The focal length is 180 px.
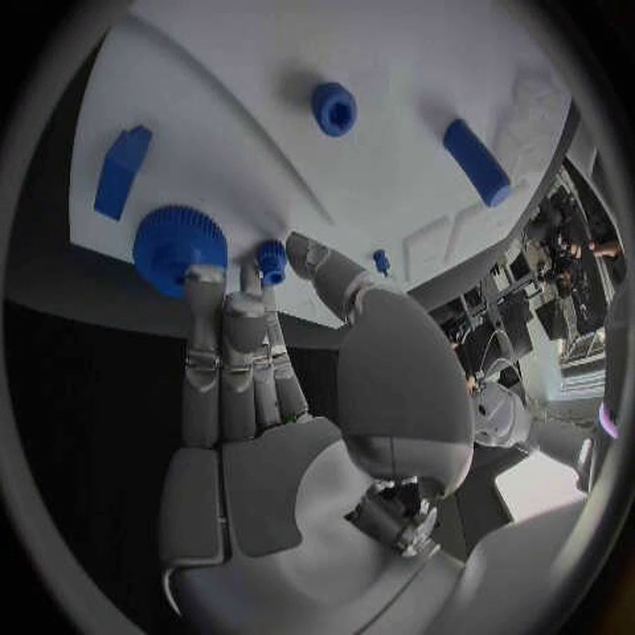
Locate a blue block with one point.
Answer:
(121, 171)

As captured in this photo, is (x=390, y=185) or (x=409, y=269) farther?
(x=409, y=269)

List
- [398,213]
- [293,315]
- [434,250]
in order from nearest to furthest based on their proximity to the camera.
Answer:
[398,213] < [434,250] < [293,315]

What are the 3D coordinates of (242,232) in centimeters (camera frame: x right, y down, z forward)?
(-4.5, -4.4, 10.6)

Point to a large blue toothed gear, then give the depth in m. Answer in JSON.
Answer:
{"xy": [179, 246], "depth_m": 0.075}

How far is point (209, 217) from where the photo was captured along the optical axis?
8.7cm

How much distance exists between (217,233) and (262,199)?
0.030 metres

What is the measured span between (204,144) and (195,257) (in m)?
0.047

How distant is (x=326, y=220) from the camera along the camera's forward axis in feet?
0.383

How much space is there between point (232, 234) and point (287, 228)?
37mm

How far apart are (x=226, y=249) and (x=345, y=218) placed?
0.271 ft

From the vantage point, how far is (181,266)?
82 millimetres

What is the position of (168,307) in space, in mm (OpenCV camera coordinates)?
(-152, -8, 153)

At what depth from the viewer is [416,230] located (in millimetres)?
148

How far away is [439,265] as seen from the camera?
0.746ft

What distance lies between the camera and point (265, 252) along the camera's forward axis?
0.116 m

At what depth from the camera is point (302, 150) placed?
0.063 m

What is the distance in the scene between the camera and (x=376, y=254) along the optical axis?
0.164 m

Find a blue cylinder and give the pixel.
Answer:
[475,162]

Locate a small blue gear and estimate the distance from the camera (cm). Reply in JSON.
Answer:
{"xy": [271, 259], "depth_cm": 11.6}

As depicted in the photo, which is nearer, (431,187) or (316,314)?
(431,187)
